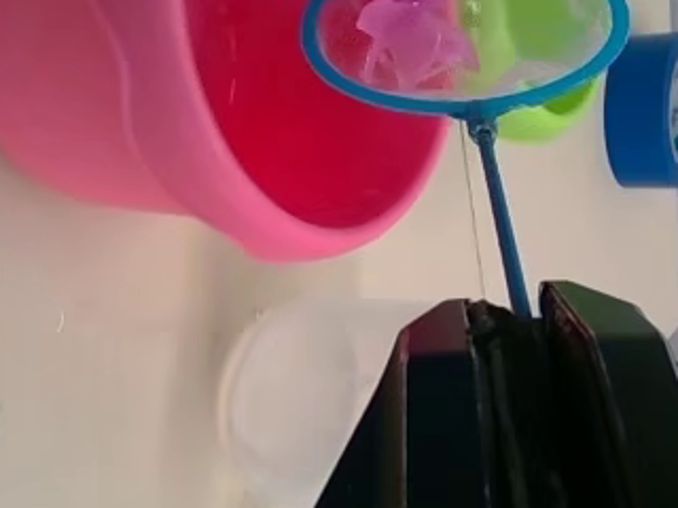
Between the spot at pixel <274, 388> and the spot at pixel <367, 11>, the more distant from the lens is the spot at pixel <274, 388>.
Depth comparison of the spot at pixel <26, 312> and the magenta fish located at <407, 28>: the farther is the spot at pixel <26, 312>.
Checking the spot at pixel <185, 73> against the spot at pixel <295, 322>, the farther from the camera turns out to be the spot at pixel <295, 322>.
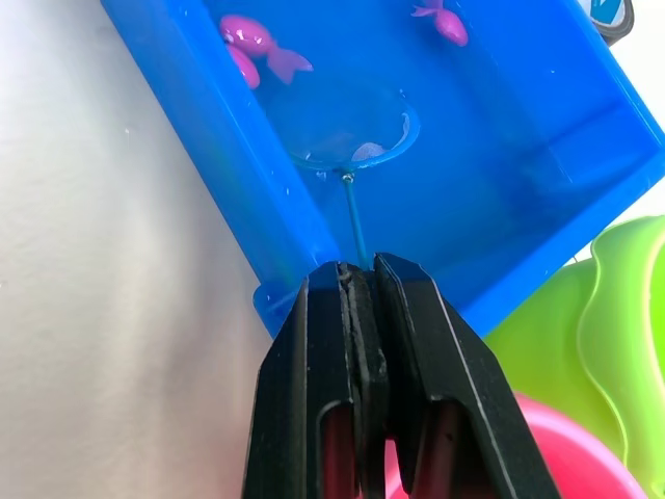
Between the spot at pixel <527, 188> and the spot at pixel <243, 132>, the more distant from the lens is the spot at pixel <527, 188>.
Depth comparison of the spot at pixel <399, 357> and the spot at pixel <615, 171>: the farther is the spot at pixel <615, 171>.
Checking the spot at pixel <623, 264> against the spot at pixel <311, 291>, the farther from the camera turns out to be the spot at pixel <623, 264>.
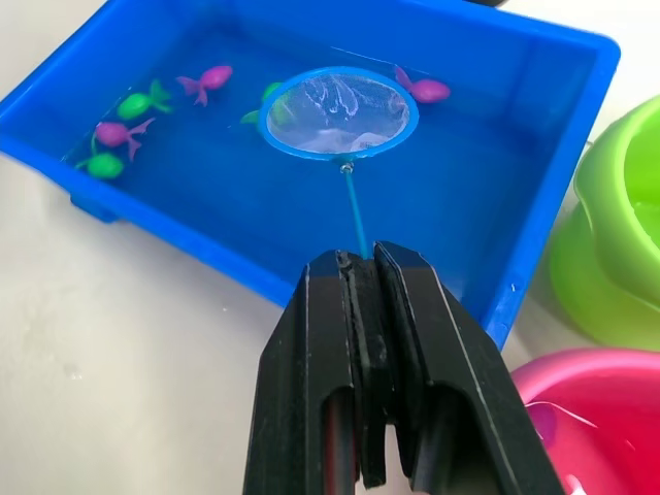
Between the spot at pixel <203, 322> and the spot at pixel <190, 29>, the more distant from the lens is the spot at pixel <190, 29>.
Depth comparison of the spot at pixel <152, 86> and the spot at pixel <627, 365>: the farther is the spot at pixel <152, 86>.
Checking the spot at pixel <617, 356> against the spot at pixel <153, 128>, the farther from the camera turns out to be the spot at pixel <153, 128>.
